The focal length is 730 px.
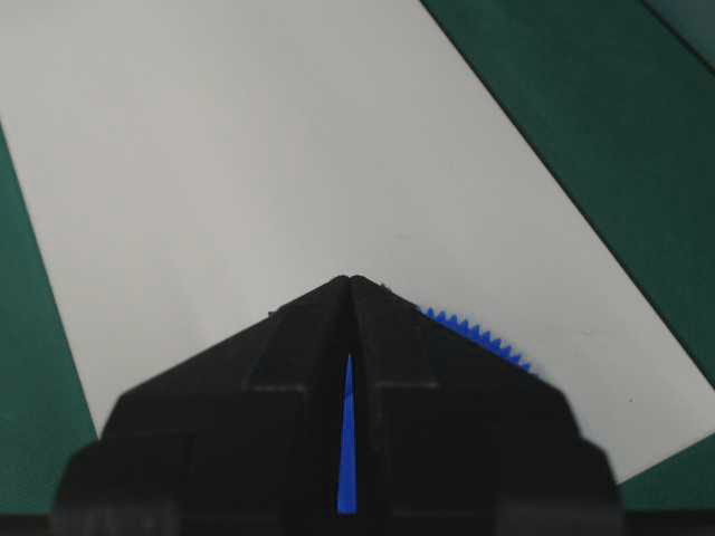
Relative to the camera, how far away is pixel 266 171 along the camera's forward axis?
1.145 ft

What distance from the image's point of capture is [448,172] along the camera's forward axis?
1.103ft

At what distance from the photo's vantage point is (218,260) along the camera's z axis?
328mm

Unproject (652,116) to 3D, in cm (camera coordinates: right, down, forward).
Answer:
(14.1, -7.6, 34.1)

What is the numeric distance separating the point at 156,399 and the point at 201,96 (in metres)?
0.318

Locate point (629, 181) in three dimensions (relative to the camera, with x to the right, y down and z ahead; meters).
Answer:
(0.124, -0.044, 0.326)

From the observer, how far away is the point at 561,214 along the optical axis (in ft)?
1.044

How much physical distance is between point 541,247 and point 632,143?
73mm

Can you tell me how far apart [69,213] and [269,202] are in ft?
0.323

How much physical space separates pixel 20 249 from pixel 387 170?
17.9 cm

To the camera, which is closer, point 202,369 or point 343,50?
point 202,369

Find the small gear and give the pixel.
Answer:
[479,333]

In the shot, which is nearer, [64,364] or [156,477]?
[156,477]

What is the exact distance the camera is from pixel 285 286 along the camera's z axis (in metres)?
0.318

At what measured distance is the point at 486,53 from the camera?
0.371m

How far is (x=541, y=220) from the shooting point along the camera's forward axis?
1.043 feet

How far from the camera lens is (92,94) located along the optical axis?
387 millimetres

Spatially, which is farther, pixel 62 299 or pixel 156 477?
pixel 62 299
